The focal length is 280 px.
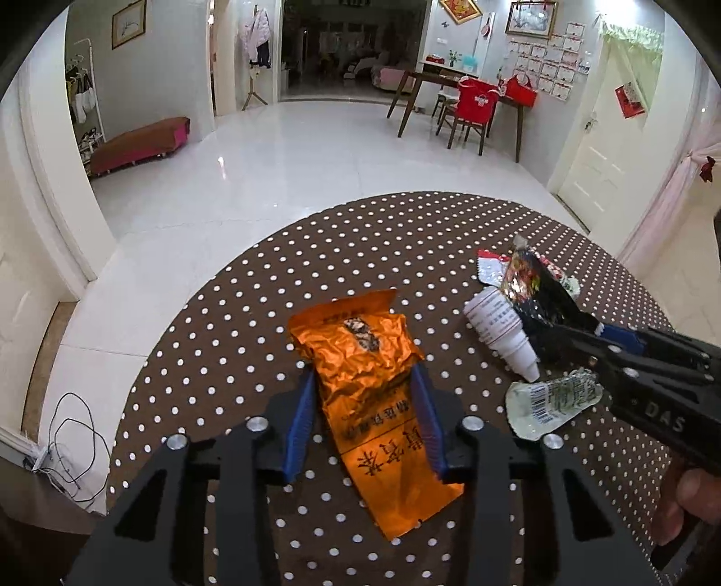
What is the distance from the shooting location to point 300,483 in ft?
0.34

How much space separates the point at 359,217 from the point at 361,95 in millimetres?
4584

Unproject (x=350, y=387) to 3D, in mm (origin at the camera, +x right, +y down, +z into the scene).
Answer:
(-5, 33, 106)

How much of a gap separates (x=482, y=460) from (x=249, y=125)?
131.91 inches

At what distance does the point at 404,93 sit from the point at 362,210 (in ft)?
15.82

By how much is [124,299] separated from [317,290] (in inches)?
52.11

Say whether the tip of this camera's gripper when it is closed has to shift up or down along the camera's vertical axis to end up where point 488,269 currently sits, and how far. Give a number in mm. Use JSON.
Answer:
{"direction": "up", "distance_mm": 60}

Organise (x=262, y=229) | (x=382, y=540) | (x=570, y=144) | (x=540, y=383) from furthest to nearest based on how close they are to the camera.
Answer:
(x=570, y=144)
(x=262, y=229)
(x=540, y=383)
(x=382, y=540)

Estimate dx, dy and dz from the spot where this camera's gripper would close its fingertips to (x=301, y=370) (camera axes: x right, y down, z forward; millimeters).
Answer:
(-32, 0, 8)

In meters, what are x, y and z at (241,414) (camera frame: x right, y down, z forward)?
(-0.060, 0.055, 0.120)

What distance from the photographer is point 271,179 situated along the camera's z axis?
1620 millimetres

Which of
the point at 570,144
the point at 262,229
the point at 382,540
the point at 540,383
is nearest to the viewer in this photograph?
the point at 382,540

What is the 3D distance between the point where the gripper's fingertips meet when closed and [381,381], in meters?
0.02

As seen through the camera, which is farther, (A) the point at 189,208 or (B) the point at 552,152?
(B) the point at 552,152

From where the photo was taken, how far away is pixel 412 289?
17.6 cm

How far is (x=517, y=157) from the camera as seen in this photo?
252.4 centimetres

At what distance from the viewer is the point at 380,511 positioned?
9.6 cm

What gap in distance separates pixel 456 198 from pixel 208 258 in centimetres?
120.2

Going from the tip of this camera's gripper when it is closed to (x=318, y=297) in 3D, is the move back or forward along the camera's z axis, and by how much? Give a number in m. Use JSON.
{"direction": "forward", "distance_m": 0.037}

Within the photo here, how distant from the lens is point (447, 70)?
9.169 feet

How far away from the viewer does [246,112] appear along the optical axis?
2875 millimetres

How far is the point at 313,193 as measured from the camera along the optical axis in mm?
1531

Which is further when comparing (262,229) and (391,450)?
(262,229)

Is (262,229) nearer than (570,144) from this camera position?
Yes

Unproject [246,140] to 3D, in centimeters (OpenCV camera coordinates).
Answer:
(-108.2, -150.4, 209.5)

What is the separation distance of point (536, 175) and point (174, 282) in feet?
10.65

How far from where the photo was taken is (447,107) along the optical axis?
2.30 metres
